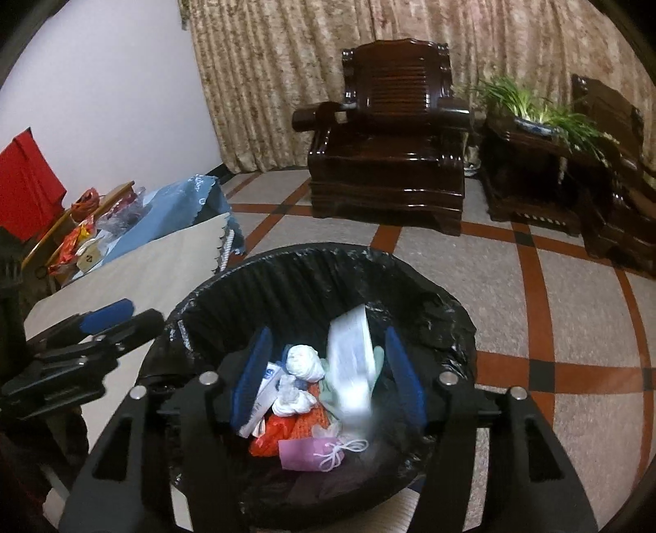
Depth of the black liner from the viewer? Approx. 33.5 cm
Ignore everything else; how wide is the knotted white bag? Approx. 4.9 cm
Estimate, in the real 3D scene, the distance from the pink pouch at pixel (305, 453) to the knotted white bag at pixel (301, 361). Approx. 13.2 cm
